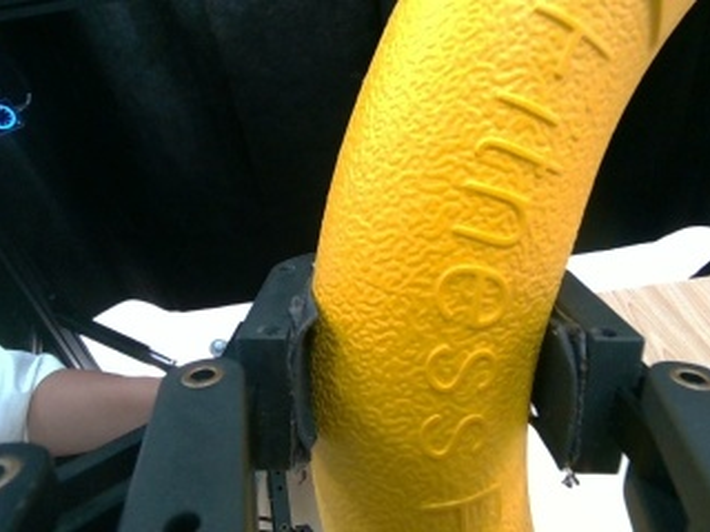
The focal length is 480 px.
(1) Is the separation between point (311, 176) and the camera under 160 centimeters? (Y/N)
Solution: Y
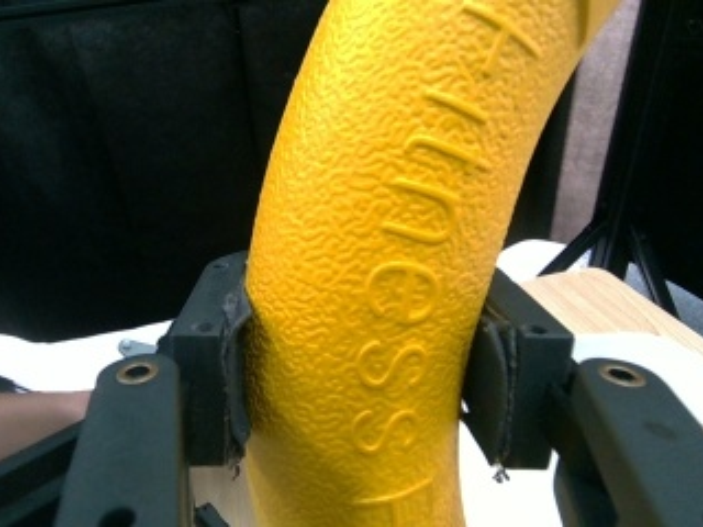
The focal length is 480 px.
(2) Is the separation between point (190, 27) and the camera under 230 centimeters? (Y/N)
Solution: Y
